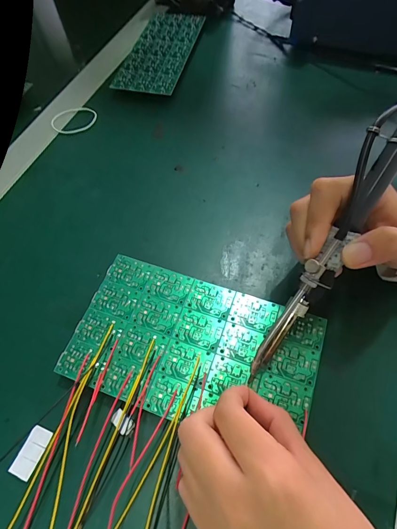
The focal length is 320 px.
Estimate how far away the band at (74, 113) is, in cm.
37.6
